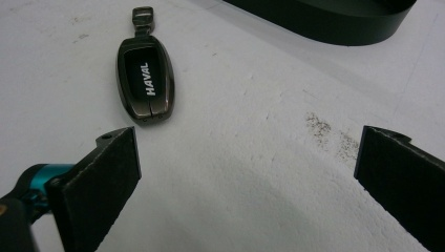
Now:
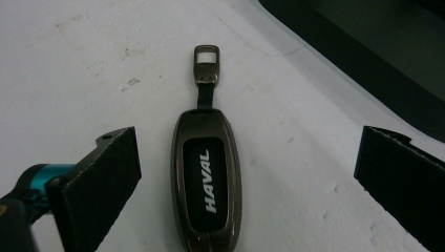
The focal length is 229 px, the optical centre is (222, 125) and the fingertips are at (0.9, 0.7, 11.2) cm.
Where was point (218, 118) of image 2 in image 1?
[152, 38]
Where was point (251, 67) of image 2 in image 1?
[180, 18]
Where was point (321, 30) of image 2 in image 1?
out of view
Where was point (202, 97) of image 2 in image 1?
[139, 31]
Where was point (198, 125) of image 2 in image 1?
[136, 43]
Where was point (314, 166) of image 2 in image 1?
[234, 66]
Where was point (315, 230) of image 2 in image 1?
[238, 101]
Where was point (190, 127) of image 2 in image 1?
[129, 44]
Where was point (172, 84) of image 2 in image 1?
[116, 34]
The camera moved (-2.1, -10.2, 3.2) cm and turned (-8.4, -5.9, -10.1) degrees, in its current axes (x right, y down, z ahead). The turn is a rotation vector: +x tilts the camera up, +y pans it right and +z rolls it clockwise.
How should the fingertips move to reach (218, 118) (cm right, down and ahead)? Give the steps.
In image 1: (152, 38)
Lens distortion: small
Without the rotation = (152, 38) rotated by (8.4, 5.9, 10.1) degrees = (193, -10)
Shift in y = -10 - 118 = -128 px
Pixels from centre = -10 - 125 = -135 px
Depth = (focal length * move down - pixels from centre * move ahead) / shift = (229 * (-10.2) - (-135) * 3.2) / (-128) = (-2335.8 - (-432)) / (-128) = -1903.8 / (-128) = 14.9 cm
Right of the camera = (x - centre x) * depth / focal length = (218 - 222) * 14.9 / 229 = -0.3 cm
Down from the camera = (y - centre y) * depth / focal length = (118 - 125) * 14.9 / 229 = -0.5 cm
From the fingertips = (right, down, depth) - fingertips = (-0.3, -0.5, 14.9) - (0.9, 0.7, 11.2) = (-1.2, -1.2, 3.7) cm
If I closed now, would that point be between the fingertips? no
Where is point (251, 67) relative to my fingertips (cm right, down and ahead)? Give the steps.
In image 1: (180, 18)
Lens distortion: small
Without the rotation = (180, 18) rotated by (8.4, 5.9, 10.1) degrees = (225, -29)
Shift in y = -29 - 67 = -96 px
Pixels from centre = -29 - 125 = -154 px
Depth = (focal length * move down - pixels from centre * move ahead) / shift = (229 * (-10.2) - (-154) * 3.2) / (-96) = (-2335.8 - (-492.8)) / (-96) = -1843 / (-96) = 19.2 cm
Right of the camera = (x - centre x) * depth / focal length = (251 - 222) * 19.2 / 229 = 2.4 cm
Down from the camera = (y - centre y) * depth / focal length = (67 - 125) * 19.2 / 229 = -4.9 cm
From the fingertips = (right, down, depth) - fingertips = (2.4, -4.9, 19.2) - (0.9, 0.7, 11.2) = (1.5, -5.6, 8.0) cm
If I closed now, would that point be between the fingertips? no
